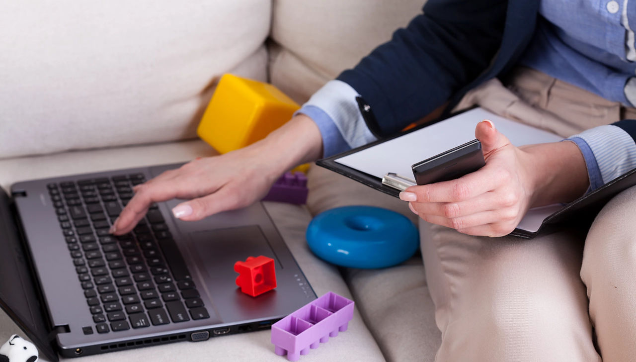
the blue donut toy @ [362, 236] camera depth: 1.38 m
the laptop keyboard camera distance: 1.32 m
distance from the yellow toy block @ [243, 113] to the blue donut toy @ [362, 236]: 0.38 m
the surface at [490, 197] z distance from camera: 1.11 m
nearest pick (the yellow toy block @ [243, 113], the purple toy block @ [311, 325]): The purple toy block
